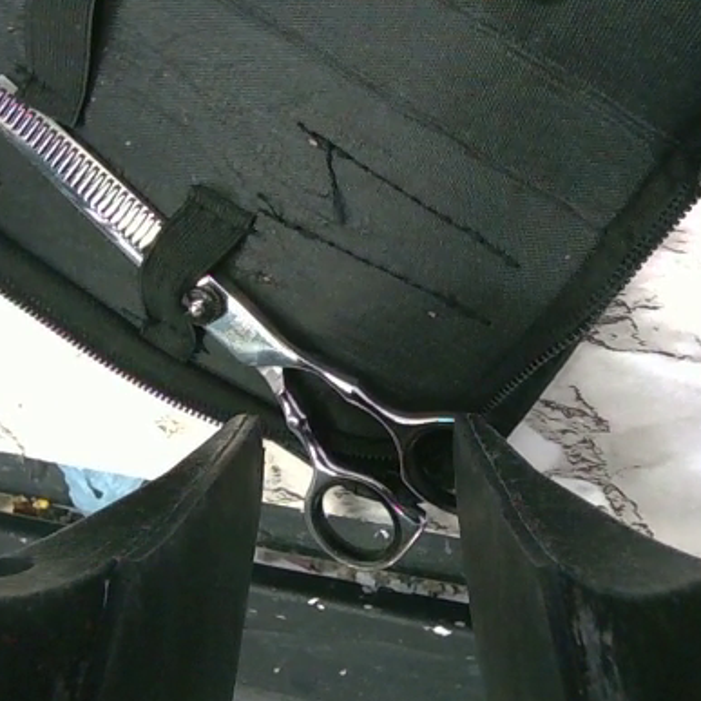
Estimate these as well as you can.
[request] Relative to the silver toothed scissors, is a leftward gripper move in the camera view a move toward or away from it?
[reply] toward
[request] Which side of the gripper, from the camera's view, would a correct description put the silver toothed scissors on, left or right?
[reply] left
